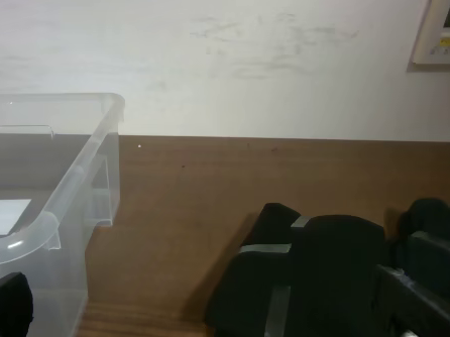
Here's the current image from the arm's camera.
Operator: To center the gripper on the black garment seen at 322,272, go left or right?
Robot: Right
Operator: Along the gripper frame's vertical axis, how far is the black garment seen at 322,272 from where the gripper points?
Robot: Down 11.1cm
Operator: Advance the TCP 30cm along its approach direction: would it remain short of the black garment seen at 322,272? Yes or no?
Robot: No
